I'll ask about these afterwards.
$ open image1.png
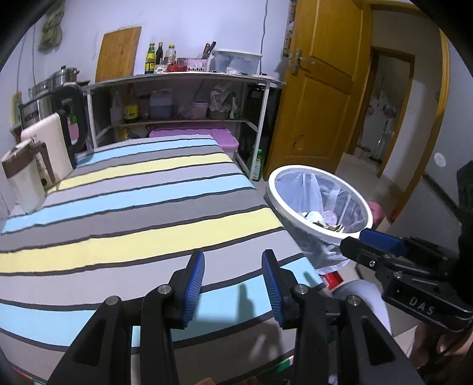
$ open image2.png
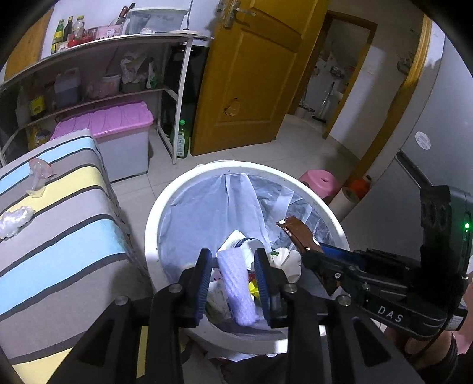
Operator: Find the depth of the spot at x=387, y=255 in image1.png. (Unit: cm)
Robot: 9.5 centimeters
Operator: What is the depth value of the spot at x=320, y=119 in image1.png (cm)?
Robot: 119.0 centimeters
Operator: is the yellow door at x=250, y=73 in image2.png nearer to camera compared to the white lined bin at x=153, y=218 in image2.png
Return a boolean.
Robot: False
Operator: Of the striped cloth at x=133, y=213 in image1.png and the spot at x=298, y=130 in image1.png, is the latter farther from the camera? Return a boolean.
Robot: True
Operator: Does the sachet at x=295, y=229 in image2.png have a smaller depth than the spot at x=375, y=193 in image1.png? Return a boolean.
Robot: True
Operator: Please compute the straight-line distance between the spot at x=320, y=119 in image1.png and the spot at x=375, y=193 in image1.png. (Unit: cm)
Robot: 117.7 centimeters
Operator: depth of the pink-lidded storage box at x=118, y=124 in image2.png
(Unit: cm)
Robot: 63.2 centimeters
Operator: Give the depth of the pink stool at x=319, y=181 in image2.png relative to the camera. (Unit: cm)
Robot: 112.8 centimeters
